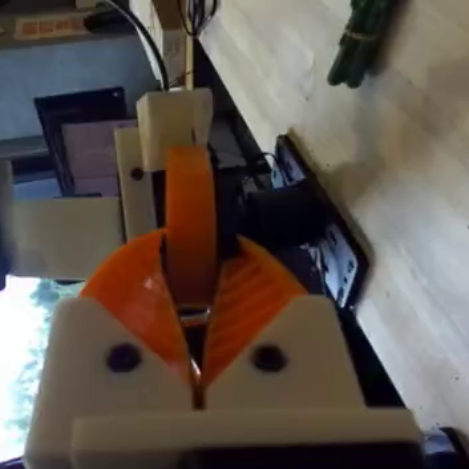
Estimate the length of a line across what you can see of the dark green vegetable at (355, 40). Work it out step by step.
True span ~ 3.0 cm
Opposite edges: (341, 36), (380, 48)
Apparent span = sqrt((380 - 341)**2 + (48 - 36)**2) = 41 px
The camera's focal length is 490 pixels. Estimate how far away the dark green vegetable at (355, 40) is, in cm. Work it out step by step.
Distance from the camera = focal length * true span / apparent span = 490 * 3.0 / 41 = 35.9 cm
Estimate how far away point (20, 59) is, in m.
2.872
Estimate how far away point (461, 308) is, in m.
0.304
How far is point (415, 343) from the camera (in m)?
0.360
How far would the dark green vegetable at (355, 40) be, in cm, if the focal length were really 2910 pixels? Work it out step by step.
Distance from the camera = focal length * true span / apparent span = 2910 * 3.0 / 41 = 212.9 cm
